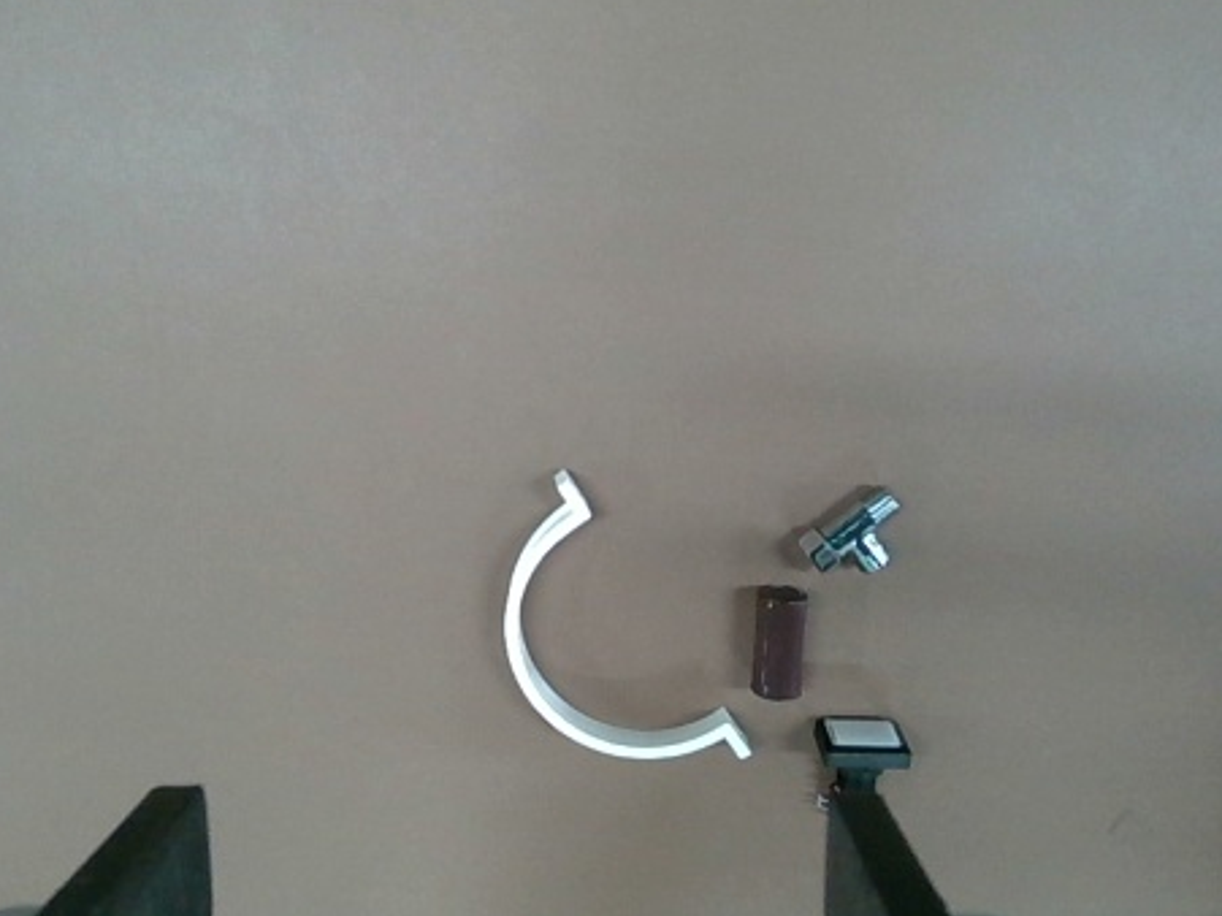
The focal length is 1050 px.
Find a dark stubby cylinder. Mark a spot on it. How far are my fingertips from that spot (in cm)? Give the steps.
Where the fingertips would meet: at (517, 850), depth: about 16.4 cm
Dark stubby cylinder: at (781, 605), depth: about 59.6 cm
Forward = object depth - fingertip depth = 59.6 - 16.4 = 43.2 cm
Right of the fingertips: about 12.3 cm
Down from the fingertips: about 2.4 cm
Distance = sqrt(forward^2 + right^2 + down^2) = sqrt(43.2^2 + 12.3^2 + 2.4^2) = 45.0 cm
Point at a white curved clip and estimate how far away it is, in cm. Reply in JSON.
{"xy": [570, 516], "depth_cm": 59.3}
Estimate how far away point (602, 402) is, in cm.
59.8
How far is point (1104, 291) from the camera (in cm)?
58.7
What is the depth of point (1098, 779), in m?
0.64
